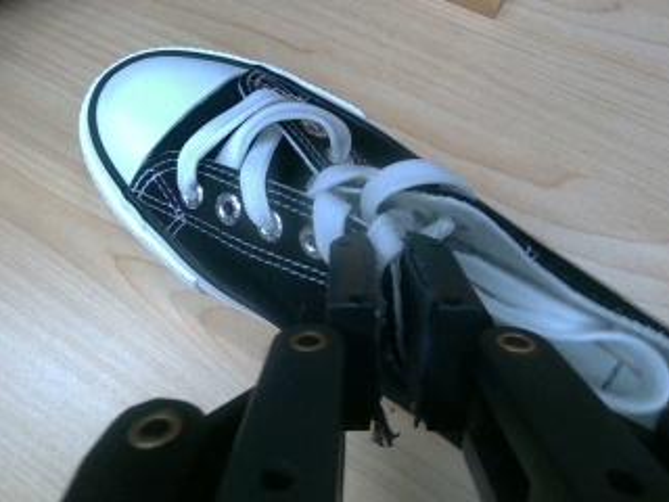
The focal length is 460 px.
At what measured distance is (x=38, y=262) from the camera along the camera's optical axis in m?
0.19

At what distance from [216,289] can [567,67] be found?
0.609 feet

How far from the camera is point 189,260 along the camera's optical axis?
15.1 cm

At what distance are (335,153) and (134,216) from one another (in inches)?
2.85

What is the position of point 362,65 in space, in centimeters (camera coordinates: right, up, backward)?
(1.3, 8.7, -21.4)

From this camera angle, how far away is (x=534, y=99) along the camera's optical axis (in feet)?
0.67

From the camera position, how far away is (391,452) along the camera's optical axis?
0.16 meters

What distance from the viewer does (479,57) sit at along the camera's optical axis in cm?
21.2

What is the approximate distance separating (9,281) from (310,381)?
0.606 feet

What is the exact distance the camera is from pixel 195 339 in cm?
17.9

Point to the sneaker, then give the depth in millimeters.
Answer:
[212,157], 143 millimeters

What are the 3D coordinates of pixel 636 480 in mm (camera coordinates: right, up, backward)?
(32, -24, -47)

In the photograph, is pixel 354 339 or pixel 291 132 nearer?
pixel 354 339

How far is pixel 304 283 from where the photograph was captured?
12.1cm

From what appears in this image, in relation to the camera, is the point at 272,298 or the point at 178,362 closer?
the point at 272,298

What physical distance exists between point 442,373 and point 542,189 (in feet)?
0.46

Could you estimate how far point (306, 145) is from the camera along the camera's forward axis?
136mm

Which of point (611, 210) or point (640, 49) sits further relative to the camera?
point (640, 49)
